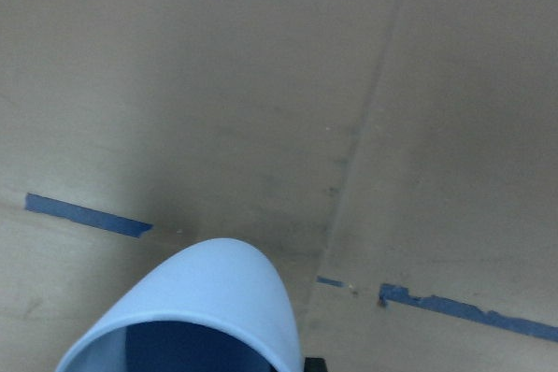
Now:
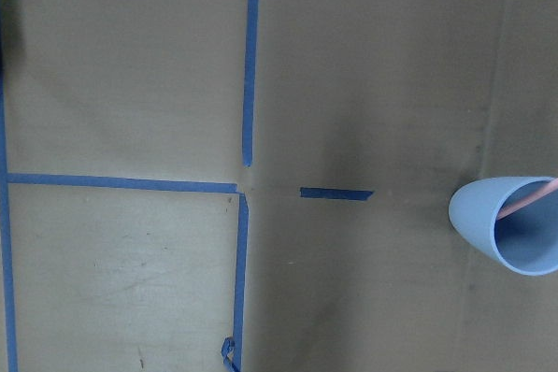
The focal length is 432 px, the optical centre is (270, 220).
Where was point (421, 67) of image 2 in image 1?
[260, 39]
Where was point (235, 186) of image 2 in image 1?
out of view
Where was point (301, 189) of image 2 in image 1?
[27, 196]
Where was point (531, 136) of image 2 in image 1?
[418, 191]
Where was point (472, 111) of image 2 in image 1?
[333, 130]
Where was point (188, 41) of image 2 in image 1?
out of view
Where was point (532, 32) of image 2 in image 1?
[445, 26]
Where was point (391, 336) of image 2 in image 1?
out of view
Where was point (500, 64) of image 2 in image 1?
[388, 64]
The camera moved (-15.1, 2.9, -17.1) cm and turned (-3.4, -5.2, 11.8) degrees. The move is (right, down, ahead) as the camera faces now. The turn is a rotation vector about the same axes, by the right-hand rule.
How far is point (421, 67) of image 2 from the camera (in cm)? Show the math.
Same point in image 1: (260, 39)
Lens distortion: small
With the camera's turn undone = (260, 39) rotated by (3.4, 5.2, -11.8) degrees = (259, 11)
Disparity in x = 259 - 421 = -162 px
Pixels from centre = 259 - 270 = -11 px
Depth = (focal length · move right - pixels from centre · move ahead) / disparity = (432 · (-15.1) - (-11) · (-17.1)) / (-162) = (-6523.2 - 188.1) / (-162) = -6711.3 / (-162) = 41.4 cm
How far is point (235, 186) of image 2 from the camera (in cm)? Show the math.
Same point in image 1: out of view, so can't triangulate
Depth by eye ≈ 43.4 cm
